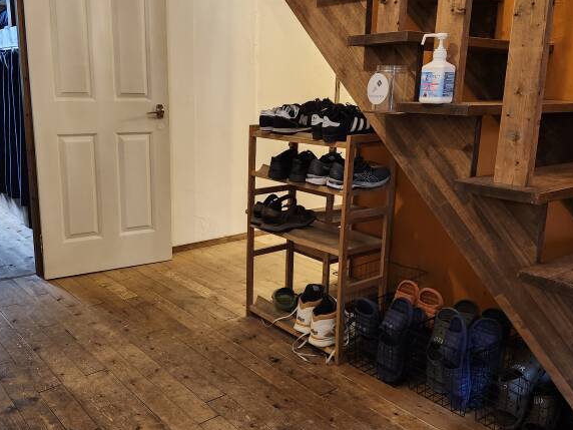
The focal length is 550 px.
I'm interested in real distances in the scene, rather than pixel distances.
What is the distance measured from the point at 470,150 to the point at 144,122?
2148mm

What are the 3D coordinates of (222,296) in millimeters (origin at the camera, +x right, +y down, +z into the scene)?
(-335, 424, 2884)

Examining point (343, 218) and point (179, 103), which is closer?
point (343, 218)

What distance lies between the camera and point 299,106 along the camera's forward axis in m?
2.34

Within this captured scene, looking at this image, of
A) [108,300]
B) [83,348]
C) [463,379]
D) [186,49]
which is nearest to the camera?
[463,379]

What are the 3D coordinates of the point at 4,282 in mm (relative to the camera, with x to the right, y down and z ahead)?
(-1562, 373, 2960)

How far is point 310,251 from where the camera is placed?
2594 millimetres

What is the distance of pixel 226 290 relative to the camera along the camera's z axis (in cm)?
297

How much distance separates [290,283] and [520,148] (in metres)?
1.58

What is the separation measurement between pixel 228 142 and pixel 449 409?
2306mm

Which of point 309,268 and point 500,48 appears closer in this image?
point 500,48

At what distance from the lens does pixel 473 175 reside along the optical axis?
1.48m

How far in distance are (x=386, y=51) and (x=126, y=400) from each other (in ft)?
4.72

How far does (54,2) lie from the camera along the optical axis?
9.04 ft

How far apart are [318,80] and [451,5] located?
2.72m

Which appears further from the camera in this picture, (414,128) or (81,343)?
(81,343)

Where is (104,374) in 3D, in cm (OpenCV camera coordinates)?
(-69, 61, 208)

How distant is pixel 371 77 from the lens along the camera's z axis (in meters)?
1.64

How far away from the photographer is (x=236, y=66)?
3.65m

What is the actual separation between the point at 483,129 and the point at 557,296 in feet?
2.86

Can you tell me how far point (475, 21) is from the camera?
211 centimetres

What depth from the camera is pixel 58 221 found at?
2.97 meters

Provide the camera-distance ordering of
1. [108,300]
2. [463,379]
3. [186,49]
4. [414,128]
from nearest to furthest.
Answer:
[414,128] → [463,379] → [108,300] → [186,49]
